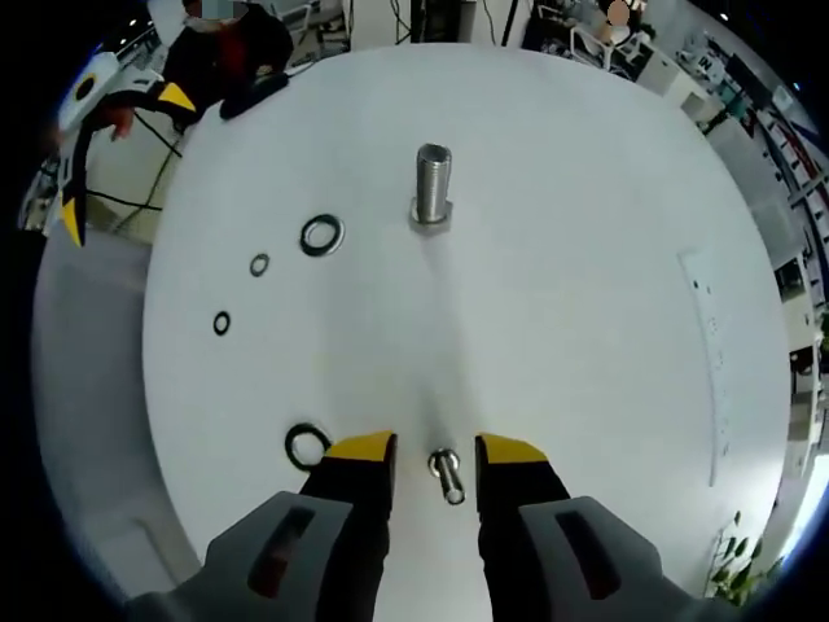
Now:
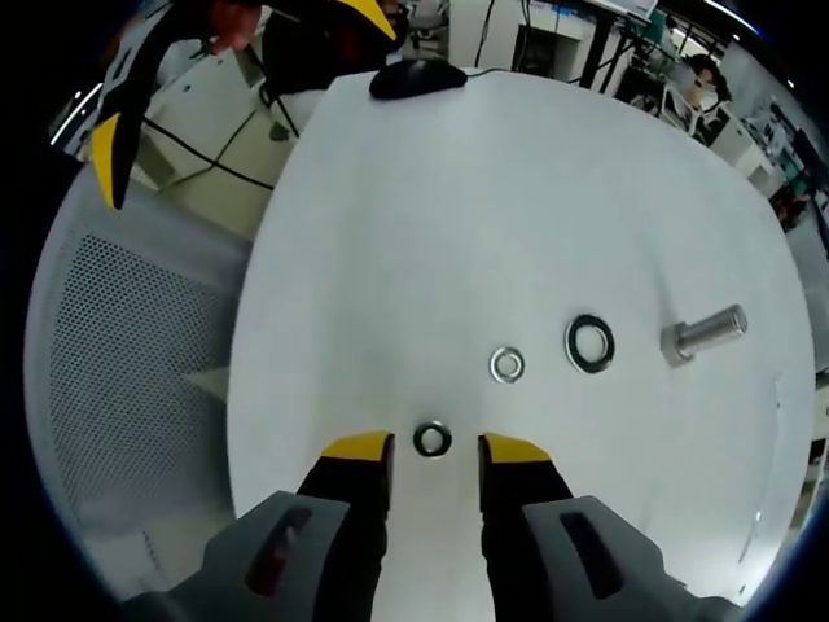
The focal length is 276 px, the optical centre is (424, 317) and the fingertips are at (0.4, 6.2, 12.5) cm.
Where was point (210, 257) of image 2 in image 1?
[134, 265]
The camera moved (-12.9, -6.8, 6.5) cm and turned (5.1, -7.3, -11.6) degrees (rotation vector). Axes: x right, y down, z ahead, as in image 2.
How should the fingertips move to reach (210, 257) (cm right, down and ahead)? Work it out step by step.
Same point in image 1: (134, 265)
Lens distortion: too large to triangulate
Estimated depth ≈ 15.4 cm
Right of the camera ≈ -15.7 cm
Down from the camera ≈ -4.4 cm
Offset = (right, down, depth) - fingertips = (-15.7, -4.4, 15.4) - (0.4, 6.2, 12.5) = (-16.1, -10.6, 2.9) cm
Between the fingers? no
